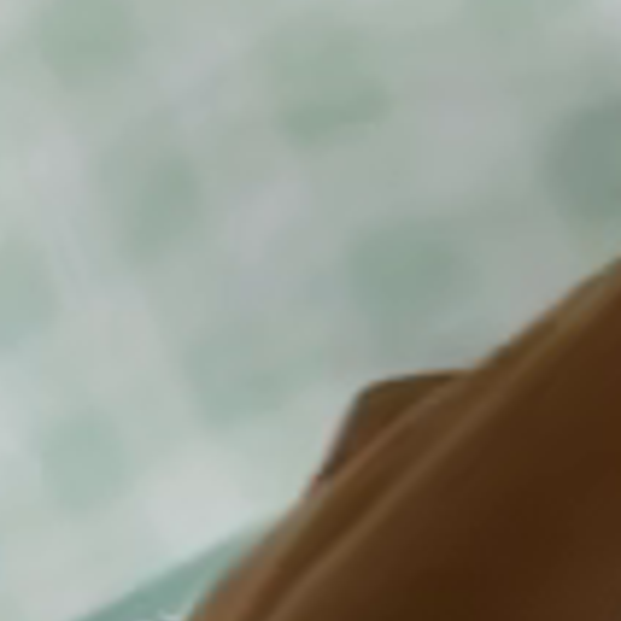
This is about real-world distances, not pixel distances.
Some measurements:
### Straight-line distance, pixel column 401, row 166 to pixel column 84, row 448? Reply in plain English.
The actual distance between pixel column 401, row 166 and pixel column 84, row 448 is close to 0.183 meters.

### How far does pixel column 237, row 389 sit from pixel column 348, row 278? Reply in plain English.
The Euclidean distance from pixel column 348, row 278 to pixel column 237, row 389 measures 0.066 meters.

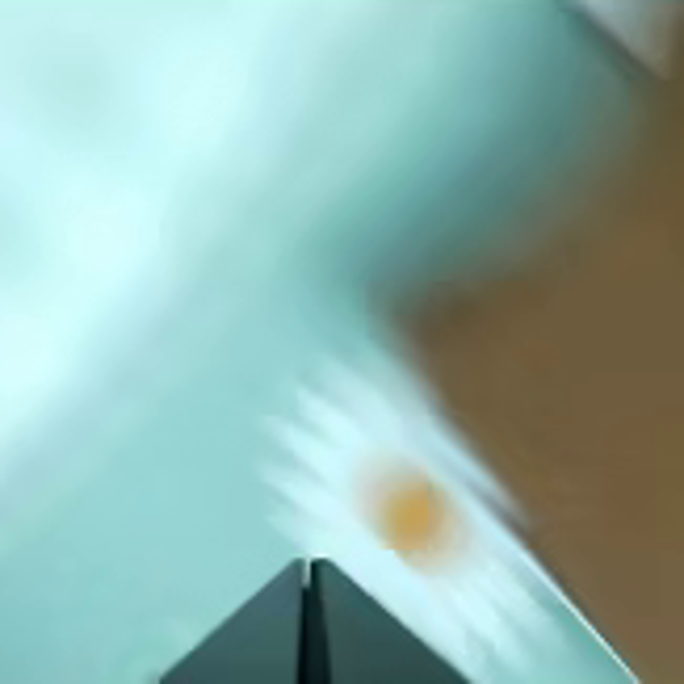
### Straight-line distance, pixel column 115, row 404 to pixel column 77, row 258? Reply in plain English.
The actual distance between pixel column 115, row 404 and pixel column 77, row 258 is close to 0.073 meters.

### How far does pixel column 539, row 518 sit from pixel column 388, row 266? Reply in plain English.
The Euclidean distance from pixel column 388, row 266 to pixel column 539, row 518 measures 0.126 meters.

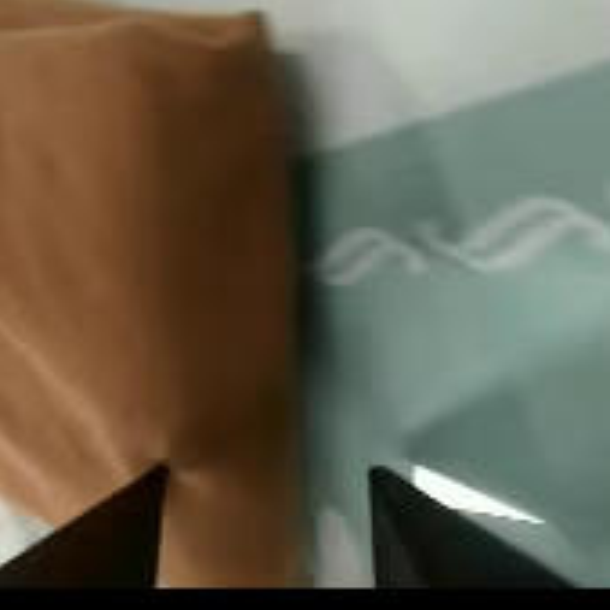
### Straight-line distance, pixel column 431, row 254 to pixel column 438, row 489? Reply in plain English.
The actual distance between pixel column 431, row 254 and pixel column 438, row 489 is close to 0.053 meters.

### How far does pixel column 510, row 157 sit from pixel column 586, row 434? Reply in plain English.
The Euclidean distance from pixel column 586, row 434 to pixel column 510, row 157 measures 0.046 meters.

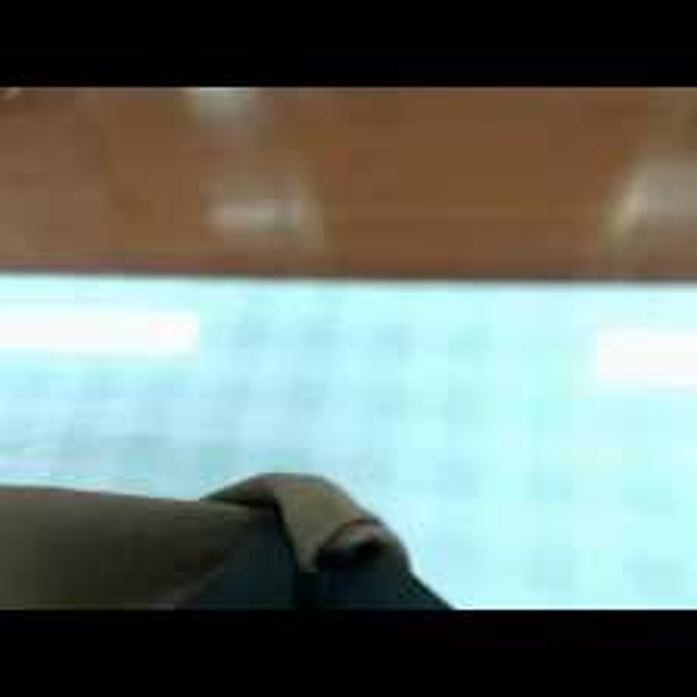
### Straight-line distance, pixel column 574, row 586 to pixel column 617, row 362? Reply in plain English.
The actual distance between pixel column 574, row 586 and pixel column 617, row 362 is close to 0.224 meters.

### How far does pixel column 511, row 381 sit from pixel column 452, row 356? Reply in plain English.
The Euclidean distance from pixel column 452, row 356 to pixel column 511, row 381 measures 0.063 meters.

